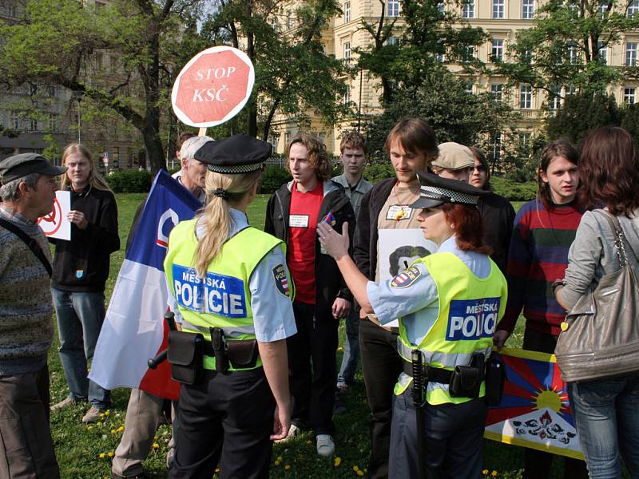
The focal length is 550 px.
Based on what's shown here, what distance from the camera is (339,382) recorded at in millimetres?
5398

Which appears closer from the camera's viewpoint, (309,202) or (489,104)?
(309,202)

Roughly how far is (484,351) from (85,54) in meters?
27.7

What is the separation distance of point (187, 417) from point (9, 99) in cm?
3259

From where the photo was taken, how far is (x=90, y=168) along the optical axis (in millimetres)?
4680

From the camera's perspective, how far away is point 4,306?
2781mm

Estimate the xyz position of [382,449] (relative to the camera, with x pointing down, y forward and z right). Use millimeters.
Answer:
(1309, 3449, 390)

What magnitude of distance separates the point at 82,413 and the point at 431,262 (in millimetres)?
3667

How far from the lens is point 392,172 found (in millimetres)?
28094

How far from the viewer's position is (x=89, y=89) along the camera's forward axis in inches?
1022

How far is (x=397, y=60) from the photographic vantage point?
37688mm

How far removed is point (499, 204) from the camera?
12.2 feet

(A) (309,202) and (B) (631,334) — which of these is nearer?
(B) (631,334)

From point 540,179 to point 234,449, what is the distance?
2.44 meters

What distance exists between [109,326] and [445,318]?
217cm

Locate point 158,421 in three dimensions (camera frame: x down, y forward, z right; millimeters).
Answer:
(1212, 3701, -1074)

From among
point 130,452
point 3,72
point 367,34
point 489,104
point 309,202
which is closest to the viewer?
point 130,452

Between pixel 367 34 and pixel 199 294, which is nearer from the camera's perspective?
pixel 199 294

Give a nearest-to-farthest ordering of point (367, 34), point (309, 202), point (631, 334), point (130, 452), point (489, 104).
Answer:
point (631, 334) < point (130, 452) < point (309, 202) < point (489, 104) < point (367, 34)

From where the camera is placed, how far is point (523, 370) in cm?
348

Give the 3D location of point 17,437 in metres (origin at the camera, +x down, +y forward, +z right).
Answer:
(0.98, 2.74, -1.49)

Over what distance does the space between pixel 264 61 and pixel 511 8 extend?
3861cm

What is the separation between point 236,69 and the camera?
11.9ft
